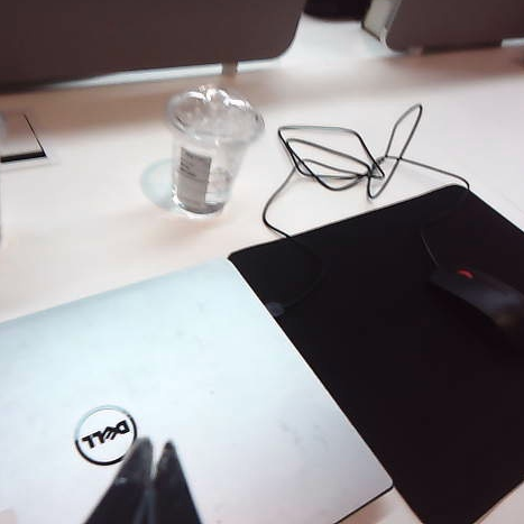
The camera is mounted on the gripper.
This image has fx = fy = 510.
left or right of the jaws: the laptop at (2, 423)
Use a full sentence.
Relative to my fingers, the laptop at (2, 423) is on my left.
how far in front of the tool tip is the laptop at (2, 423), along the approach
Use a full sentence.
Ignoring sideways offset, the laptop at (2, 423) is ahead of the fingertips along the tool axis by 6.8 inches.
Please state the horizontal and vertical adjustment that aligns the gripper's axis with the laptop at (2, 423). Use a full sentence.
Aligning the claw with the laptop at (2, 423) in gripper coordinates takes 4.9 inches to the left and 7.0 inches down.
